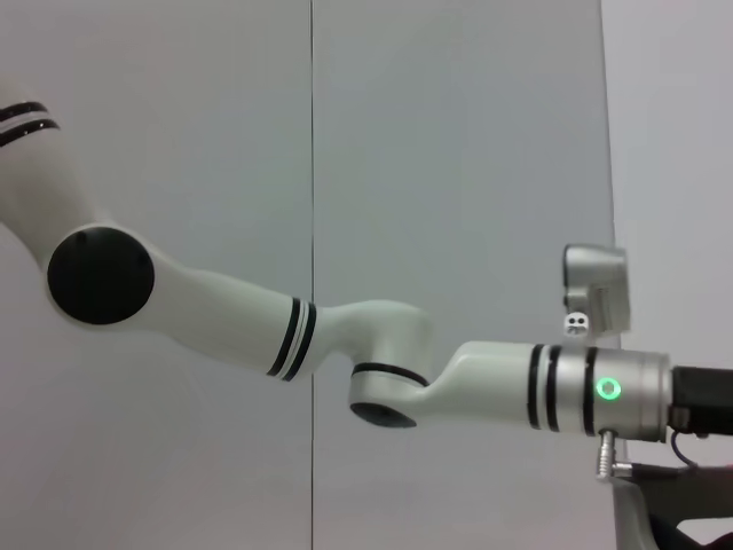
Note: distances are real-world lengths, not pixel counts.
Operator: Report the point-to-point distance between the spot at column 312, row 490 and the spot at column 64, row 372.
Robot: Looks like 29.5 centimetres.
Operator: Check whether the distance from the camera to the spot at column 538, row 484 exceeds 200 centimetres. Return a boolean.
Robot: false
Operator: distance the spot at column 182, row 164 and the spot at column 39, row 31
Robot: My estimate is 20.2 centimetres.
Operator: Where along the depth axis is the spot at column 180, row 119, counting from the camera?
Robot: Its depth is about 79.3 centimetres.
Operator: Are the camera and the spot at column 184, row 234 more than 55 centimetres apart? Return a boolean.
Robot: true
